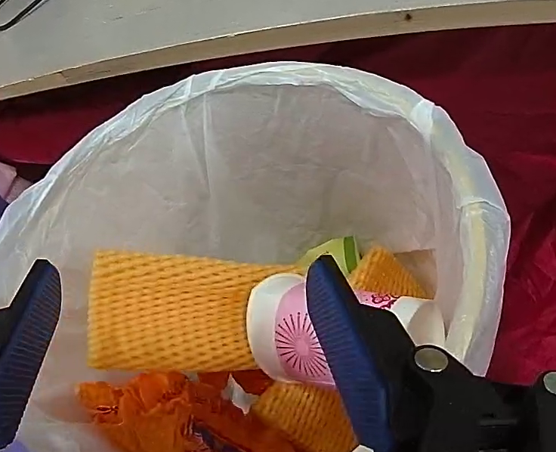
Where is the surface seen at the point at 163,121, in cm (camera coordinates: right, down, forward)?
(-7.1, -6.5, 28.2)

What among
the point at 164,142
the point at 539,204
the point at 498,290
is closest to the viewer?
the point at 498,290

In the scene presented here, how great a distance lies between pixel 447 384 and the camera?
7.9 centimetres

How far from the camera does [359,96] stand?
0.234 m

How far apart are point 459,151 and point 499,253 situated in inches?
1.91

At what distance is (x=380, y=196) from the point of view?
290mm

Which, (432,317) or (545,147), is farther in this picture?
(545,147)

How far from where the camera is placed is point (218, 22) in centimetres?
29.6

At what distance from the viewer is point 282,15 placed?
10.81 inches

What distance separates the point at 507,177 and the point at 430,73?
0.179 m

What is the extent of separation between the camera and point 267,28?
271mm

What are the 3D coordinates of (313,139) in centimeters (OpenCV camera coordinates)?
(2.2, -5.3, 28.9)

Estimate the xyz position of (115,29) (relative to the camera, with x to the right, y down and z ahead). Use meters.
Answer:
(-0.134, -0.165, 0.351)

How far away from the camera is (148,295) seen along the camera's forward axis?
0.234m

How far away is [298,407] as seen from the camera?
25.9 cm

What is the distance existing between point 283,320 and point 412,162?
0.099 meters

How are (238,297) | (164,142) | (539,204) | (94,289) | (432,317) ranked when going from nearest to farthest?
(432,317) < (94,289) < (238,297) < (164,142) < (539,204)

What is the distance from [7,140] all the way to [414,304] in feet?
1.879

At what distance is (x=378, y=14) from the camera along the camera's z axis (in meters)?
0.245

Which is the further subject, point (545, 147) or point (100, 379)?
point (545, 147)

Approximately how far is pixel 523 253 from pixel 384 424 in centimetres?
59.0

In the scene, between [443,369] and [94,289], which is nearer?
[443,369]

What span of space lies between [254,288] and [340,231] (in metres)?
0.129
